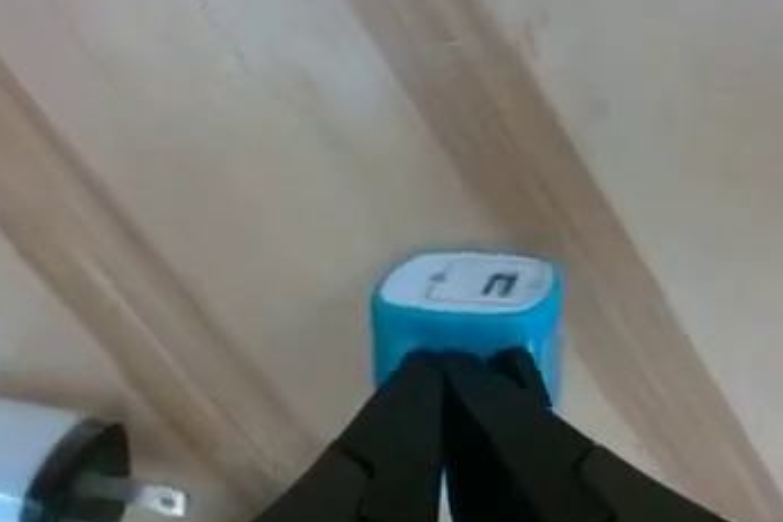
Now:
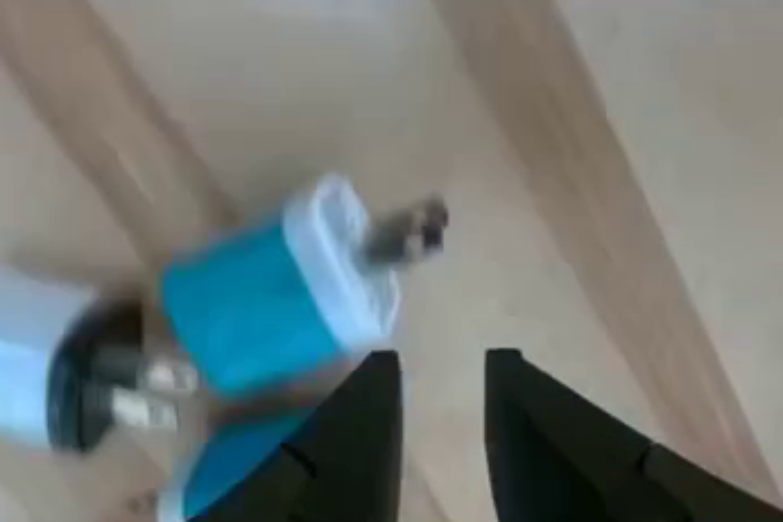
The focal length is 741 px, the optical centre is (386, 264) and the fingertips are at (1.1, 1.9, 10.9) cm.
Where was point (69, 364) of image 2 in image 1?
[44, 499]
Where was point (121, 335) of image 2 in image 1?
[105, 461]
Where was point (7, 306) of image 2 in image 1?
out of view
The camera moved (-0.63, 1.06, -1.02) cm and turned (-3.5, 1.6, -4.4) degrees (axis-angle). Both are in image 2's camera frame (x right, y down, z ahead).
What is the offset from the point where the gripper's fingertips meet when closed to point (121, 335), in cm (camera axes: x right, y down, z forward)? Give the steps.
Match in image 1: (105, 461)
Lens distortion: small
Corrected for the turn = (105, 461) rotated by (3.5, -1.6, 4.4) degrees = (72, 392)
Parallax in y = 392 - 335 = 57 px
Pixels from centre = 392 - 264 = 128 px
Depth = (focal length * move down - pixels from centre * move ahead) / parallax = (741 * 1.06 - 128 * (-1.02)) / 57 = (785.46 - (-130.56)) / 57 = 916.02 / 57 = 16.1 cm
Right of the camera = (x - centre x) * depth / focal length = (121 - 386) * 16.1 / 741 = -5.8 cm
Down from the camera = (y - centre y) * depth / focal length = (335 - 264) * 16.1 / 741 = 1.5 cm
Offset = (right, down, depth) - fingertips = (-5.8, 1.5, 16.1) - (1.1, 1.9, 10.9) = (-6.9, -0.4, 5.2) cm
Would closing now pinch that exact spot? no
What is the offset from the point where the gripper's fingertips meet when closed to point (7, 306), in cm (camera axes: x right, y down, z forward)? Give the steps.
Match in image 1: out of view, so can't triangulate
Depth by eye ~ 14.9 cm
Right of the camera = (x - centre x) * depth / focal length = (7 - 386) * 14.9 / 741 = -7.6 cm
Down from the camera = (y - centre y) * depth / focal length = (306 - 264) * 14.9 / 741 = 0.8 cm
Offset = (right, down, depth) - fingertips = (-7.6, 0.8, 14.9) - (1.1, 1.9, 10.9) = (-8.7, -1.1, 4.0) cm
Would closing now pinch that exact spot? no
